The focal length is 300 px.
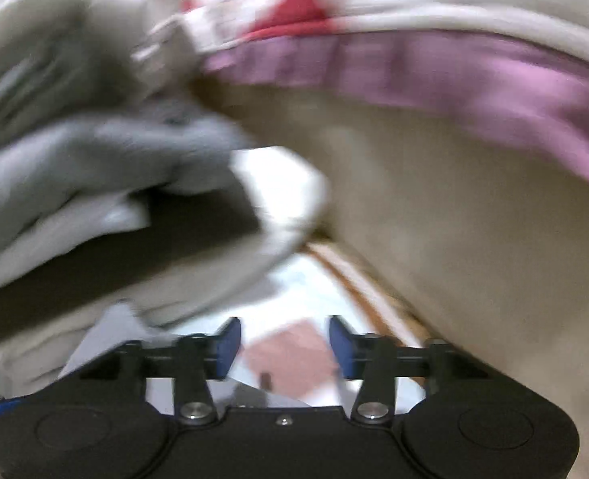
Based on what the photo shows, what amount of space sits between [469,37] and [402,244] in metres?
0.175

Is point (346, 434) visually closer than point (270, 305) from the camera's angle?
Yes

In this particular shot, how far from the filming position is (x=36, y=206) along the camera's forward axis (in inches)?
5.31

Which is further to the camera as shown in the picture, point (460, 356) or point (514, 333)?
point (514, 333)

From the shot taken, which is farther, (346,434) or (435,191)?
(435,191)

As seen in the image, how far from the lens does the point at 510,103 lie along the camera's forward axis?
3.39 inches

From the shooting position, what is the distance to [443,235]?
19.2cm

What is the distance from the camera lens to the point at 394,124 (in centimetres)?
19.2

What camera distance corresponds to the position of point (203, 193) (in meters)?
0.216

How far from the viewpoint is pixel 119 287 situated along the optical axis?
0.207m

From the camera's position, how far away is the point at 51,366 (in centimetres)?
19.9

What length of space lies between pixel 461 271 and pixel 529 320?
62 millimetres

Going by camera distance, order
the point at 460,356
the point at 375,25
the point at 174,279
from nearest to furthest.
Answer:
the point at 460,356
the point at 375,25
the point at 174,279

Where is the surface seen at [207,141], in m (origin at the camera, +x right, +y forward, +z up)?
(-0.049, 0.160, 0.057)

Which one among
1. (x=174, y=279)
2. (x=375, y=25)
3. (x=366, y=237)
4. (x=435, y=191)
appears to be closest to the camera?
(x=375, y=25)

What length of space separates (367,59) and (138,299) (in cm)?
25.0

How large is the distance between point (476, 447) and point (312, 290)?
226mm

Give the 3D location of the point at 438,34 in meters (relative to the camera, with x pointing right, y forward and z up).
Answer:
(0.070, 0.106, 0.099)

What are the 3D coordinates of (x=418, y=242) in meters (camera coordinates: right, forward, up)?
(0.096, 0.219, -0.001)

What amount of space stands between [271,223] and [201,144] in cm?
12.1

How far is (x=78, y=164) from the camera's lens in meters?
0.136

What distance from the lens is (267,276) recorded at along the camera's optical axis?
281 mm

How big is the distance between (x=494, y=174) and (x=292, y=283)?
0.192 metres
